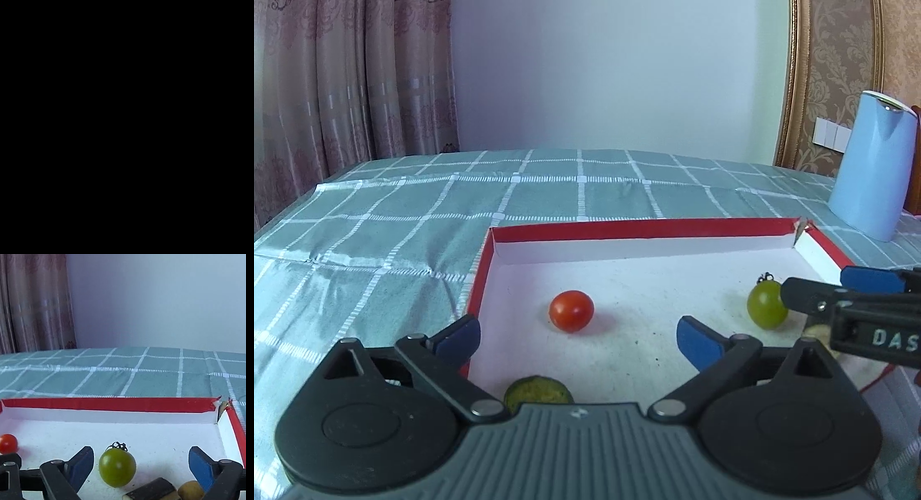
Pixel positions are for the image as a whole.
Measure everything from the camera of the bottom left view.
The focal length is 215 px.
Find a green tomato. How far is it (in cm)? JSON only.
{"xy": [118, 467], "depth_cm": 17.6}
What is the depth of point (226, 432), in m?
0.227
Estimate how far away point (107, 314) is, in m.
1.145
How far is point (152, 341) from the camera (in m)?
1.115
